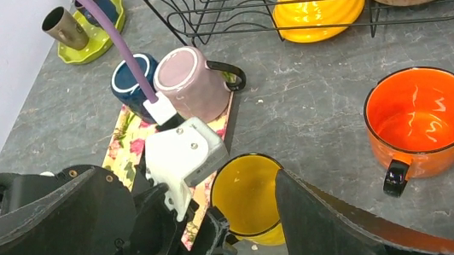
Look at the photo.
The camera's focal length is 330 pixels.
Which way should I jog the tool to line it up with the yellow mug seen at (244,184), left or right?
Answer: For the yellow mug seen at (244,184), it's right.
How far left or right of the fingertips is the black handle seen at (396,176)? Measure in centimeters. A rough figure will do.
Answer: Approximately 18 centimeters right.
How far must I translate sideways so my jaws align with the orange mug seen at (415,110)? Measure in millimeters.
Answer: It comes to 243 millimeters right.
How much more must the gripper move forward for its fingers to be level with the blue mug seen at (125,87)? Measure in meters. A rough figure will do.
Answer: 0.29 meters or so.
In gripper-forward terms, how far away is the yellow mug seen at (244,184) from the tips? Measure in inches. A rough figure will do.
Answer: 5 inches forward.
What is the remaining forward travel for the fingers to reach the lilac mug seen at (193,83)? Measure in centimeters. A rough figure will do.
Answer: 25 centimeters ahead.
